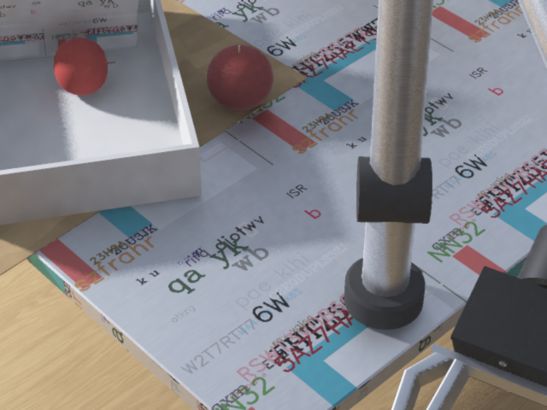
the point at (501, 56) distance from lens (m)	1.68
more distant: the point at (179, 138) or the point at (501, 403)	point at (501, 403)
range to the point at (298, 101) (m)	1.61
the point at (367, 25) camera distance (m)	1.73
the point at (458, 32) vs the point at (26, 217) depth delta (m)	0.27
